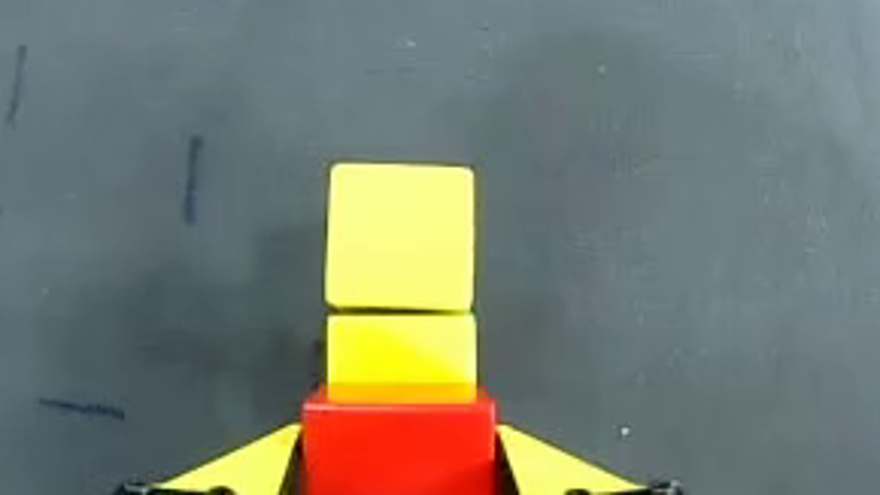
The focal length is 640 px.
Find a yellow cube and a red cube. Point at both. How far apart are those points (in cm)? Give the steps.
Yellow cube: at (399, 217), depth ≈ 13.4 cm
Red cube: at (399, 475), depth ≈ 9.9 cm
Offset in the image plane ≈ 4.2 cm
Depth offset = 13.4 − 9.9 = 3.5 cm
Distance = √(offset in the image plane² + depth offset²) = √(4.2² + 3.5²) = 5.5 cm
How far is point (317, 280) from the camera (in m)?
0.219
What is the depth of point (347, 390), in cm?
11.8
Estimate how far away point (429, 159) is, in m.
0.229
